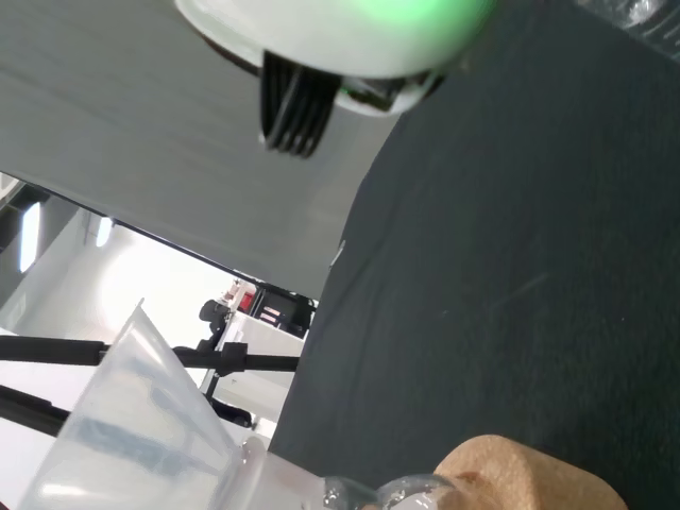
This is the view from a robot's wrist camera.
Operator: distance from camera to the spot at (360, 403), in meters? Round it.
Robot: 0.43 m
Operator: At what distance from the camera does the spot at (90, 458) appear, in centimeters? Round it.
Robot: 12 cm
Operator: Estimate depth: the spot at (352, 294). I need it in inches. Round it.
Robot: 25 in
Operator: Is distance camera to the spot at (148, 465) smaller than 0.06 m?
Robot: No
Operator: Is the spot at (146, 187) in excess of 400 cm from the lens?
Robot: No
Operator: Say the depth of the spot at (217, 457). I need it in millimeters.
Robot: 146 mm
